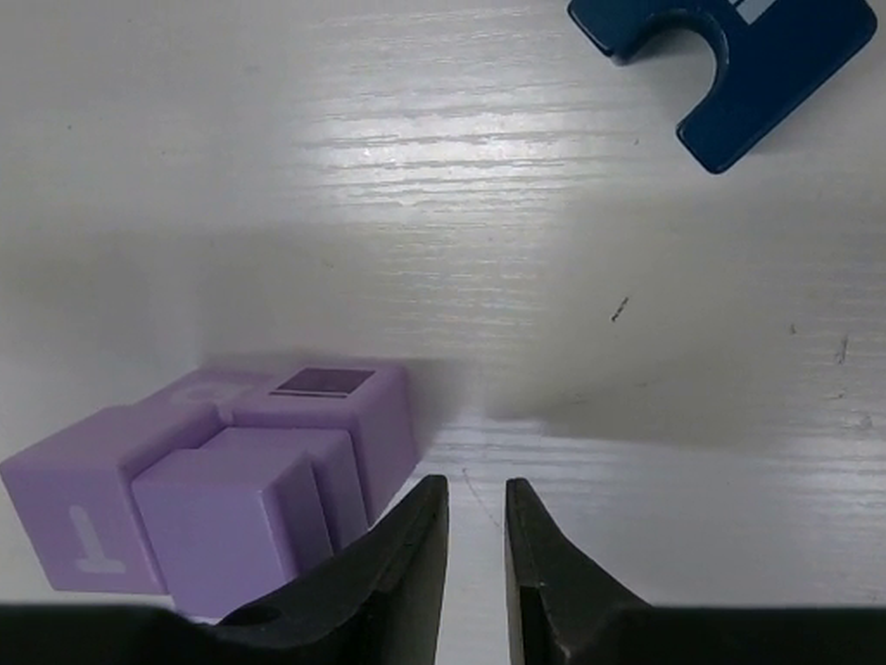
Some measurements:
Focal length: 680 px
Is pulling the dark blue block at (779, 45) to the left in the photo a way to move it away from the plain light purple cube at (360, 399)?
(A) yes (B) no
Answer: (B)
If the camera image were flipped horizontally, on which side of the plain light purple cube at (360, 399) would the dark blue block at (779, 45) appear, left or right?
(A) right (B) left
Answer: (B)
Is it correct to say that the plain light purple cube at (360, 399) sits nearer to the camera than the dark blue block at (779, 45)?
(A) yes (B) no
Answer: (B)
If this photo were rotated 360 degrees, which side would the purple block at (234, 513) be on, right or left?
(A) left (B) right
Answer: (A)
